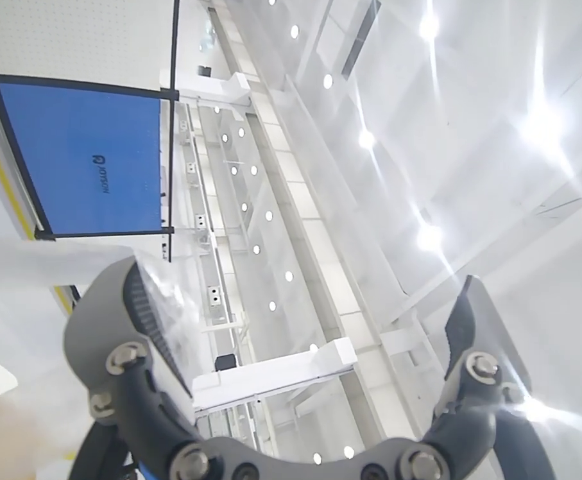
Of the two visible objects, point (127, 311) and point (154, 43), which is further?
point (154, 43)

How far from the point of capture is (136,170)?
2596 mm

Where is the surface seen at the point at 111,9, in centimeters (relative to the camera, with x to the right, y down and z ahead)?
(-101.1, -129.0, 177.7)

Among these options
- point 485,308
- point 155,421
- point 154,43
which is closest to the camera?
point 155,421

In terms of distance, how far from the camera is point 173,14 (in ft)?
6.195

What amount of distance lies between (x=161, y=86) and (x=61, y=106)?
0.646m

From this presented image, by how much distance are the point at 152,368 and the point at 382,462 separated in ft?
0.193

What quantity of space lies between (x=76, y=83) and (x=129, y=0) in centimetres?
61.5

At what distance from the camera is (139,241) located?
10.633ft

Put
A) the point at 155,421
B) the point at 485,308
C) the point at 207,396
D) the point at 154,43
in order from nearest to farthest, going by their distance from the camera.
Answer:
the point at 155,421, the point at 485,308, the point at 154,43, the point at 207,396

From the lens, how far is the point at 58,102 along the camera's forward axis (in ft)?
6.697

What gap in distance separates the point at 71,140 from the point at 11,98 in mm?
400

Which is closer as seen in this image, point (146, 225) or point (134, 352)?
point (134, 352)

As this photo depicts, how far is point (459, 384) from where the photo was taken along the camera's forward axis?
0.073 meters

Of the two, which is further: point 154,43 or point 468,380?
point 154,43

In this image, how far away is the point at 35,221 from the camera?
8.665ft

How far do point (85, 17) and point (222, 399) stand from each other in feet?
16.380

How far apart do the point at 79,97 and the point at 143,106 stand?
38.0 cm

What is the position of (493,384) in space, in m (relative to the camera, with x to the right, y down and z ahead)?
(0.050, 0.036, 0.069)

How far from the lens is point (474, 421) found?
0.061 metres

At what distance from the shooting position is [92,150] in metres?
2.347

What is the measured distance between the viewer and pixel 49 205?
100.64 inches

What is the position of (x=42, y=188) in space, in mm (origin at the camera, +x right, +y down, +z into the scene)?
(-1927, -396, 2430)
